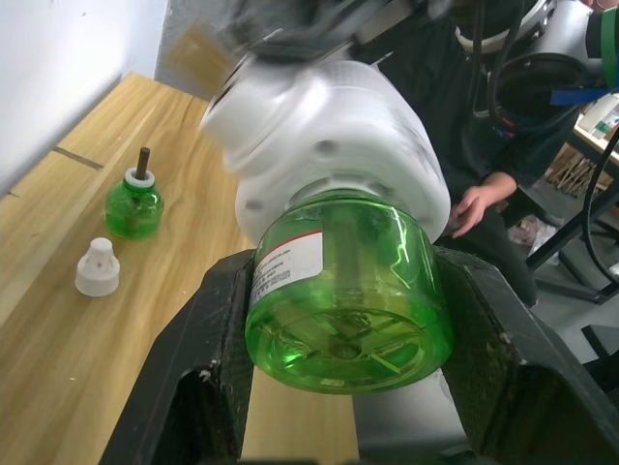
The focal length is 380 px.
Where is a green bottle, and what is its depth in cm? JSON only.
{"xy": [349, 292], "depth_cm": 6.4}
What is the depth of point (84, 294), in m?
0.26
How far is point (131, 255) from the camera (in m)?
0.29
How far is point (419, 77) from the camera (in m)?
0.85
